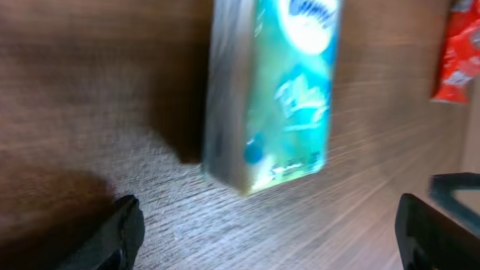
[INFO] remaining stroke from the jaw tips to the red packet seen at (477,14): 28.1 cm
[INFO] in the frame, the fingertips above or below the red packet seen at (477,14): below
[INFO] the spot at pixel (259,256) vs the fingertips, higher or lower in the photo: lower
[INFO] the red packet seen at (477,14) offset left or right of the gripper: right by 22.5 cm
